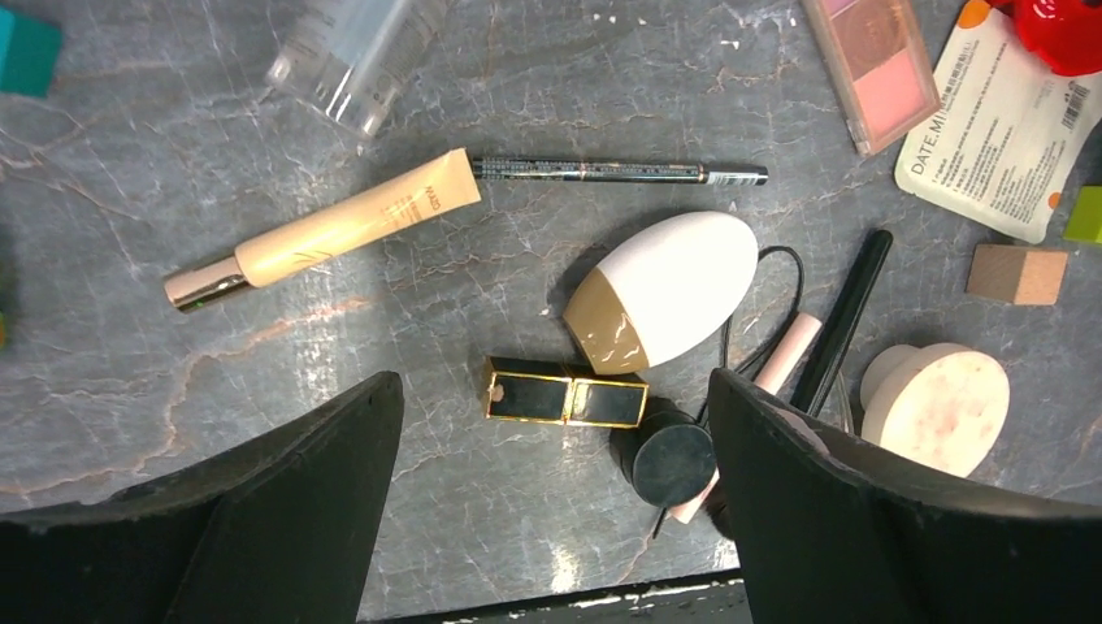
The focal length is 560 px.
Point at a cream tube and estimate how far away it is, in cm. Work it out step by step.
Location: (434, 189)
Opposite edges: (166, 294), (472, 173)
Apparent size = √((472 − 166)² + (294 − 173)²) = 329 px
Actual size ≈ 12.6 cm
Distance = focal length × actual size ÷ apparent size = 560 × 12.6 ÷ 329 = 21.4 cm
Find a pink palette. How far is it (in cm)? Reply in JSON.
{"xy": [866, 29], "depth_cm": 26.4}
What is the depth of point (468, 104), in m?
0.236
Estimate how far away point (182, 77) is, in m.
0.209
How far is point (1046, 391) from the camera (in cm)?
36.5
